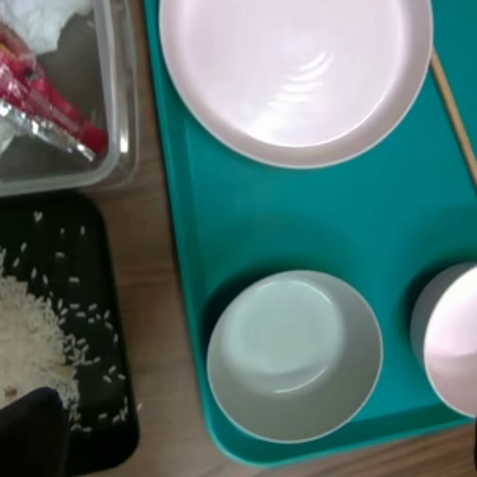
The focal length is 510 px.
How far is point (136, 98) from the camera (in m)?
0.34
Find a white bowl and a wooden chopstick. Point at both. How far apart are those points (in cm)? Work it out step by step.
White bowl: at (295, 359), depth ≈ 38.7 cm
Wooden chopstick: at (435, 59), depth ≈ 37.2 cm
Difference across the image ≈ 24.4 cm
Depth difference = 38.7 − 37.2 = 1.5 cm
Distance = √(difference across the image² + depth difference²) = √(24.4² + 1.5²) = 24.4 cm
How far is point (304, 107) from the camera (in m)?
0.36
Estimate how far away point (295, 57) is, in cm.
35.7
